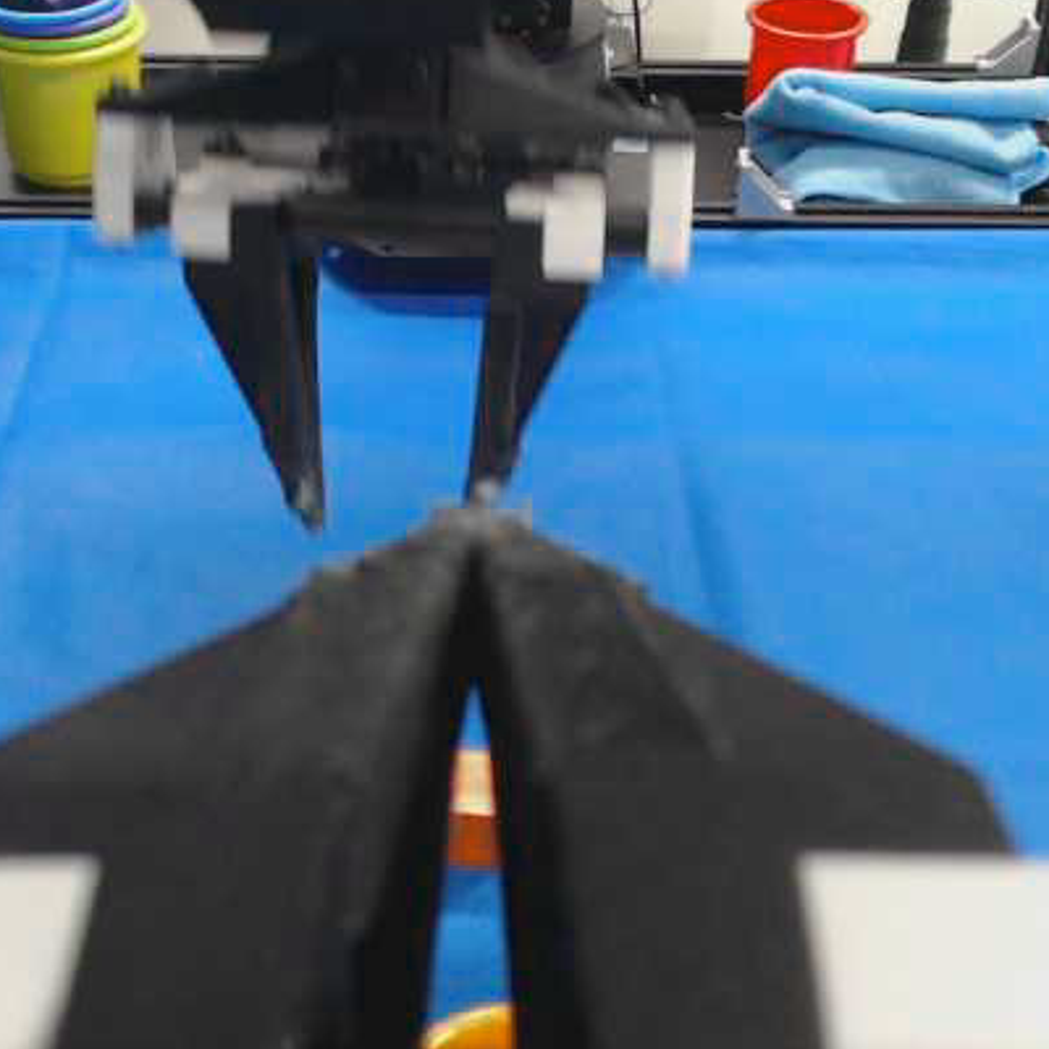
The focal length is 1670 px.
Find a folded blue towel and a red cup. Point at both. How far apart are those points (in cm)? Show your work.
Folded blue towel: at (903, 127), depth ≈ 66.4 cm
Red cup: at (803, 43), depth ≈ 69.1 cm
Gap in the image plane ≈ 5.3 cm
Depth gap = 69.1 − 66.4 = 2.7 cm
Total distance = √(gap in the image plane² + depth gap²) = √(5.3² + 2.7²) = 5.9 cm
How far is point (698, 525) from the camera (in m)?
0.510
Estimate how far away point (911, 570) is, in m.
0.494
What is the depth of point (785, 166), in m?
0.682
